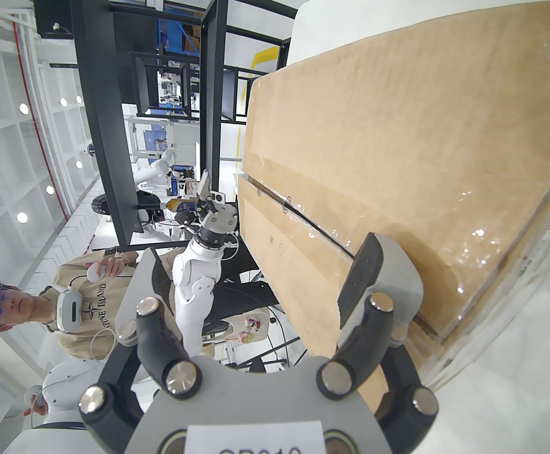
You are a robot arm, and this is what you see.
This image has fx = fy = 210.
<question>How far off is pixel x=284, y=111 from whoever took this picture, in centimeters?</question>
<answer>18.7 cm</answer>
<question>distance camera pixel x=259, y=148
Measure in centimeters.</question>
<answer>24.7 cm</answer>
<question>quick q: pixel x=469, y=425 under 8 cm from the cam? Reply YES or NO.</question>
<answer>NO</answer>
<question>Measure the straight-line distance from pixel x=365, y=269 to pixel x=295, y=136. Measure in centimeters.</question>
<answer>12.9 cm</answer>
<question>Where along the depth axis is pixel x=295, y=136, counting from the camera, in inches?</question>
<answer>6.8 in</answer>
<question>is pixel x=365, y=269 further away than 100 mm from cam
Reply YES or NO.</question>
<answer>NO</answer>
